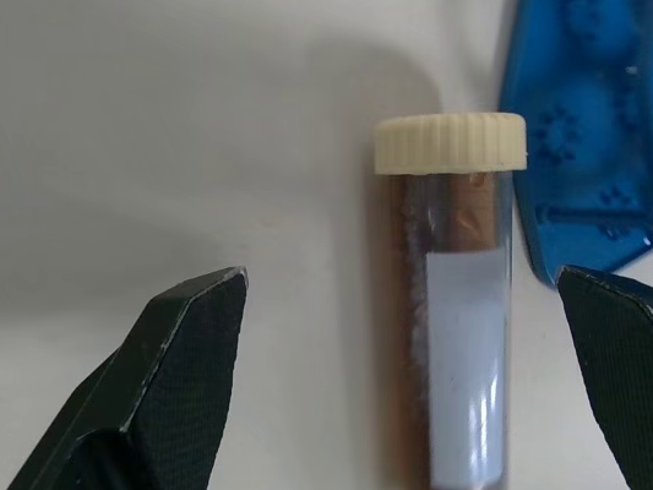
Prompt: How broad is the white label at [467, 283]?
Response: That'd be about 0.7 in.

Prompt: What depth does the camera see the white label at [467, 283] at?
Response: The camera is 4.4 in from the white label at [467, 283].

